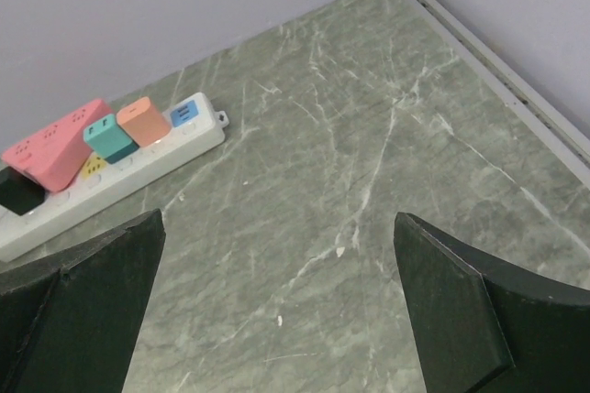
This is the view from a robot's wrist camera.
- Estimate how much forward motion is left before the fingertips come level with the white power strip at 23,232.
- The white power strip at 23,232: 6 inches.
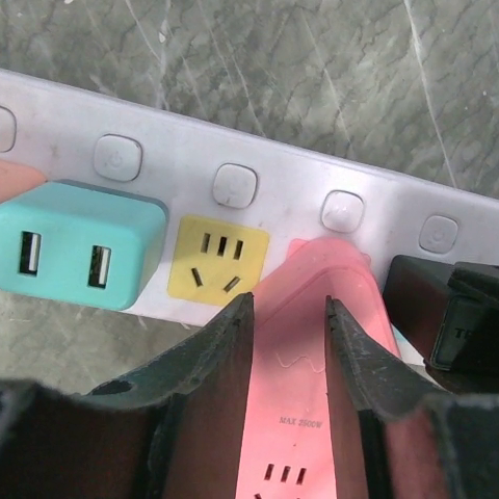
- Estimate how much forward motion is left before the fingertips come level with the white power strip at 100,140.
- The white power strip at 100,140: 2 inches.
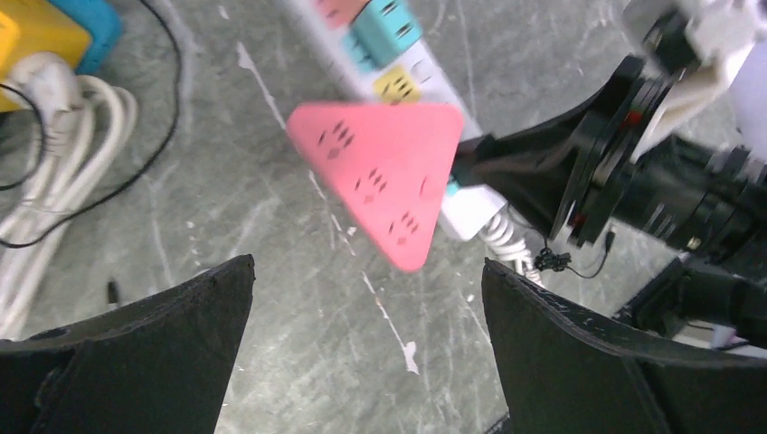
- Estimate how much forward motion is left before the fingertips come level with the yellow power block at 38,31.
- The yellow power block at 38,31: 5 inches.
